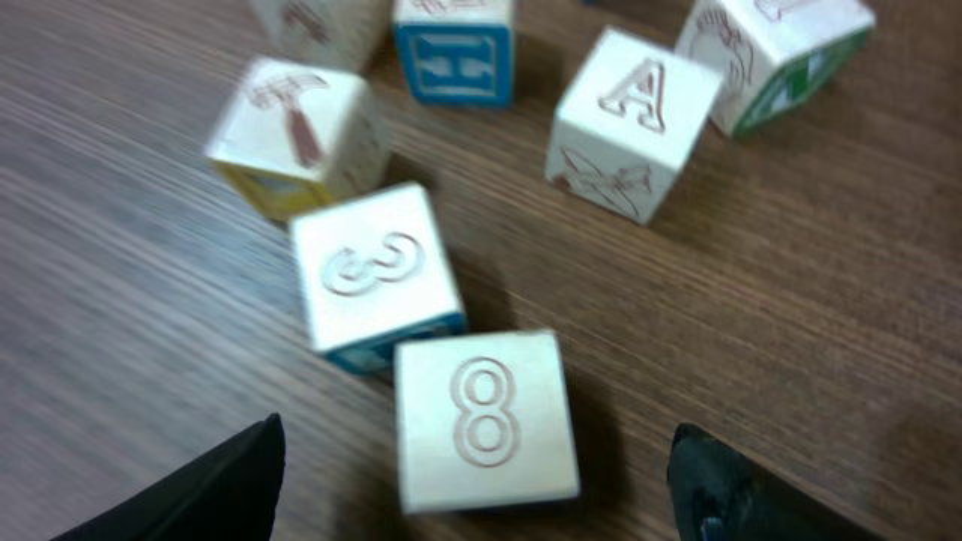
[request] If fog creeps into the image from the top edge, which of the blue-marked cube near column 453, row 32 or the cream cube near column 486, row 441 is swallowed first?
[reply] the blue-marked cube
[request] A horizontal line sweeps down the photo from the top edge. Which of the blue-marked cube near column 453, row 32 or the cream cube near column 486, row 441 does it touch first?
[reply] the blue-marked cube
